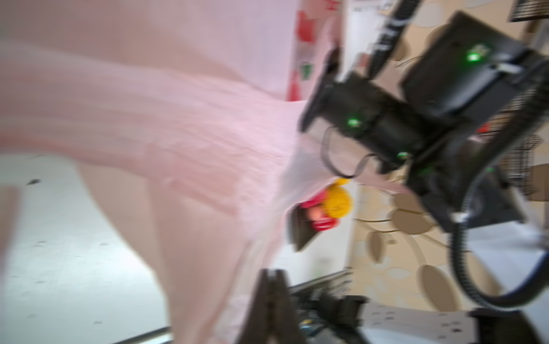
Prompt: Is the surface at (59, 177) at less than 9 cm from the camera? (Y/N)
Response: N

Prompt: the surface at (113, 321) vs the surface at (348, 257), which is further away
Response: the surface at (348, 257)

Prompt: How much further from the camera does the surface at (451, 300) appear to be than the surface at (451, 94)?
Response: approximately 43.2 cm

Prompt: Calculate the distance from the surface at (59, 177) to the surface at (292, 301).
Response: approximately 20.0 cm

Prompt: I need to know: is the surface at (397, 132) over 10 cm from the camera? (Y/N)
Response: Y

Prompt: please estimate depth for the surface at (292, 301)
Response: approximately 7.2 cm

